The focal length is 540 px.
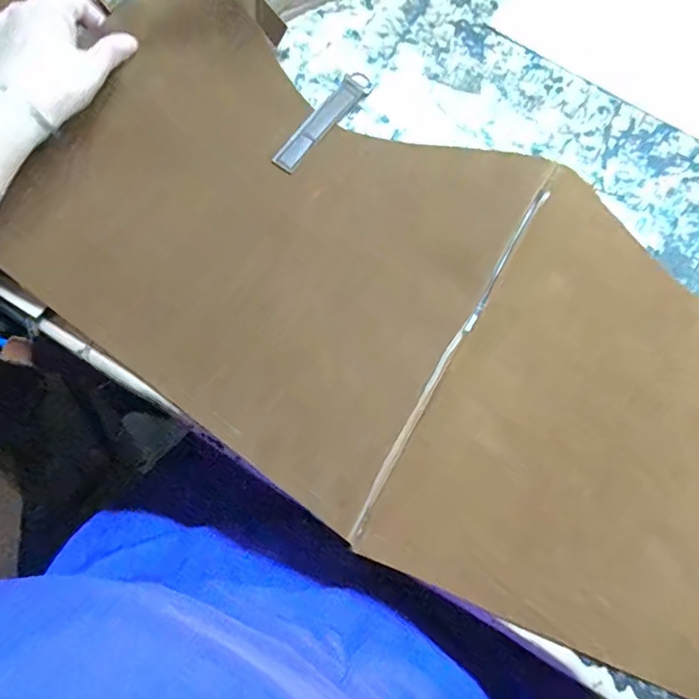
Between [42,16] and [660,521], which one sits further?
[42,16]

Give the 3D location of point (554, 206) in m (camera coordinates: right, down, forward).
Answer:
(0.151, -0.105, 0.401)

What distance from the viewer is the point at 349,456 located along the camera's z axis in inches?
14.19

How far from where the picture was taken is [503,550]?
349 mm

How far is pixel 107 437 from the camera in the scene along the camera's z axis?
0.581 metres

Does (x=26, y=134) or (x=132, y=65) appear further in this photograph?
(x=132, y=65)

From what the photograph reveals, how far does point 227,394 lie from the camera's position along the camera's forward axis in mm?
376

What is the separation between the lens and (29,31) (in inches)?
15.14

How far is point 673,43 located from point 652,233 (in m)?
0.201

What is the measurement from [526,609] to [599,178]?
32.0cm

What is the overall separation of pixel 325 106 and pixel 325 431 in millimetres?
264

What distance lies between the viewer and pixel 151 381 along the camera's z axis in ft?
1.227

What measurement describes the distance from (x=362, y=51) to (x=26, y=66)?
0.256 metres

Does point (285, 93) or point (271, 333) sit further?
point (285, 93)

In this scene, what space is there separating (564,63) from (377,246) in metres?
0.239

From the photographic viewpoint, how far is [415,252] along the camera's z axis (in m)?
0.401

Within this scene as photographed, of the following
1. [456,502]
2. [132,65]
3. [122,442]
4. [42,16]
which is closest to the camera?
[456,502]

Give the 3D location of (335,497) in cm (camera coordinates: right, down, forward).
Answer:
(-0.9, 9.6, 35.4)

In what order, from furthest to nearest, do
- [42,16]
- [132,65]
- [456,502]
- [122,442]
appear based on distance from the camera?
[122,442]
[132,65]
[42,16]
[456,502]

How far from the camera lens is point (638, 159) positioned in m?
0.431

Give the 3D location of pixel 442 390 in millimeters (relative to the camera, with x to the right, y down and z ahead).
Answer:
(63, 28, 366)

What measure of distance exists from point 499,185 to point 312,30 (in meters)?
0.217

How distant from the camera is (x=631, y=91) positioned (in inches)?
17.83
